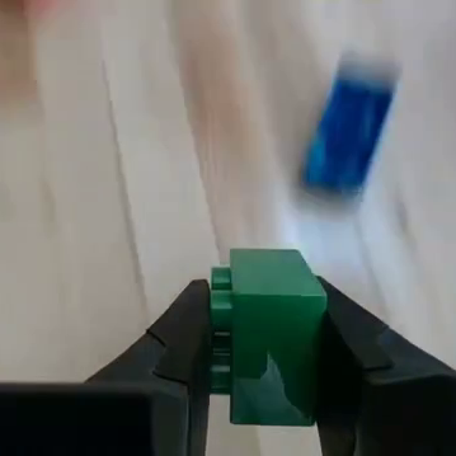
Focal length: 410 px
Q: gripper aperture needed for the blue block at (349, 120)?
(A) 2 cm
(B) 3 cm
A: B
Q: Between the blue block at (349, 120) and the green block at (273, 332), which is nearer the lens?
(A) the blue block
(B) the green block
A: B
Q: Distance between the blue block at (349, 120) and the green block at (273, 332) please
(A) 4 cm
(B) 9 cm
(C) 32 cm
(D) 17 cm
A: D
